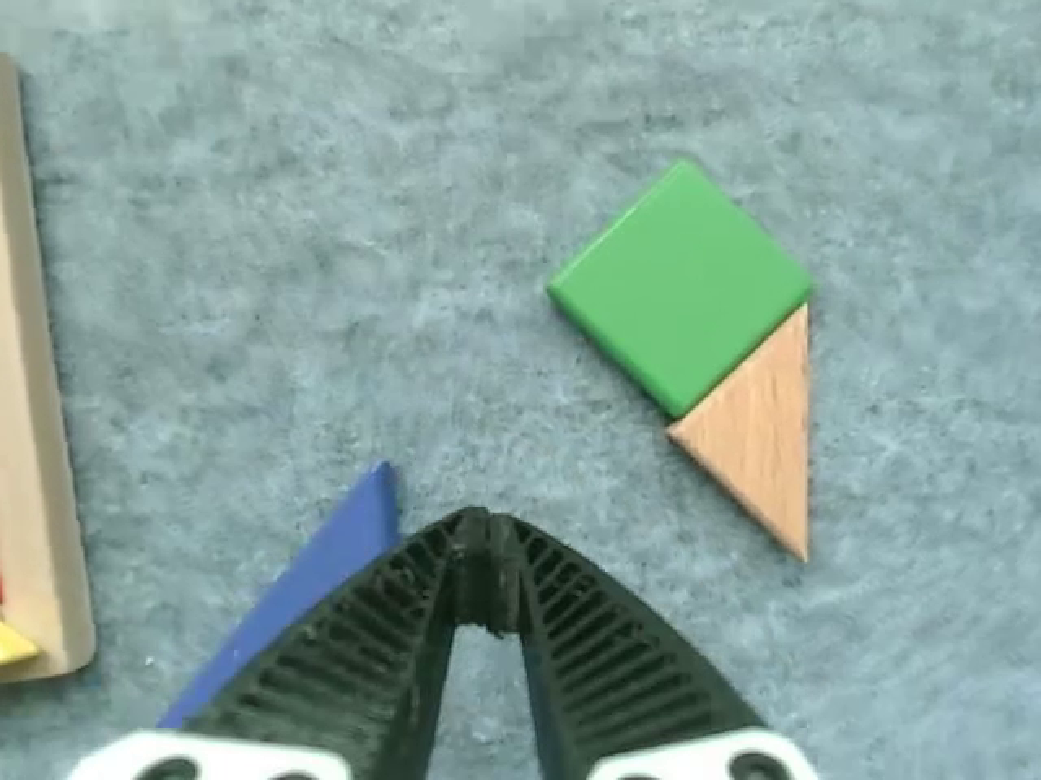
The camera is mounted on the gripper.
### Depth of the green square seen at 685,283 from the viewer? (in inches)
Approximately 5.2 inches.

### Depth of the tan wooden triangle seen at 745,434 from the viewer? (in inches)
Approximately 5.2 inches.

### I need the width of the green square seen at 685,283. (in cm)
Approximately 3.5 centimeters.

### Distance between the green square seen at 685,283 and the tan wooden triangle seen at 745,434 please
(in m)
Approximately 0.029 meters.

